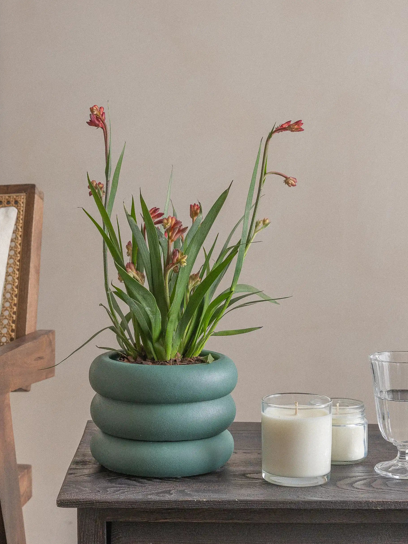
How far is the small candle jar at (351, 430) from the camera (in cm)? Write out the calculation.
Edges: (348, 398), (349, 463)
Real span ≈ 8.7 cm
Span in the image = sqrt((349 - 348)^2 + (463 - 398)^2) = 65 px
Focal length ≈ 570 px
Distance from the camera = focal length * real span / span in the image = 570 * 8.7 / 65 = 76.3 cm
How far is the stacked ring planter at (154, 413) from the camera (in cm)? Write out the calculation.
Edges: (90, 413), (236, 413)
Real span ≈ 17.7 cm
Span in the image = 236 - 90 = 146 px
Distance from the camera = focal length * real span / span in the image = 570 * 17.7 / 146 = 69.1 cm
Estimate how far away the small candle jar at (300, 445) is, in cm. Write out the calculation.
Edges: (296, 392), (296, 486)
Real span ≈ 11.0 cm
Span in the image = 486 - 392 = 94 px
Distance from the camera = focal length * real span / span in the image = 570 * 11.0 / 94 = 66.7 cm
